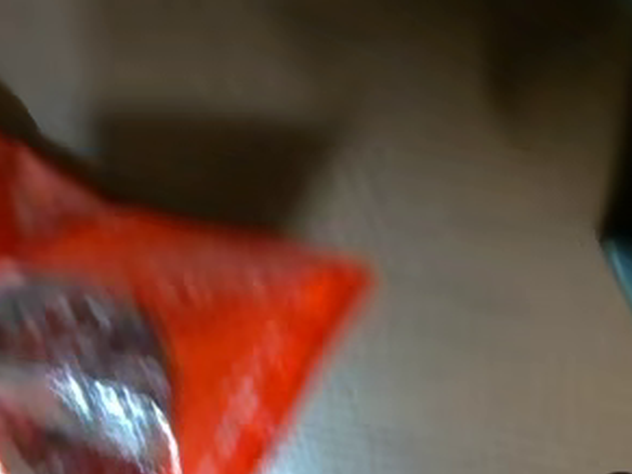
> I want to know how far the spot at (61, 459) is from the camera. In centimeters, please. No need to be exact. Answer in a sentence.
The distance from the camera to the spot at (61, 459) is 12 centimeters.
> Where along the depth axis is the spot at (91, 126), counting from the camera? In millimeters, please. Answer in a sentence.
From the viewpoint of this photo, the spot at (91, 126) is 146 millimeters away.
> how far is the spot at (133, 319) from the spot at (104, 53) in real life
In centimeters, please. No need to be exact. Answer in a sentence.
As the crow flies, the spot at (104, 53) to the spot at (133, 319) is 6 centimeters.
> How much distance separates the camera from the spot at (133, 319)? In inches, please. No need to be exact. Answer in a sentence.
The camera sees the spot at (133, 319) at a depth of 5 inches.
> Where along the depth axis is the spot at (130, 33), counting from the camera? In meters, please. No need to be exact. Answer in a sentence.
The camera is separated from the spot at (130, 33) by 0.14 meters.
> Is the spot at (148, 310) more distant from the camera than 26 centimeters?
no
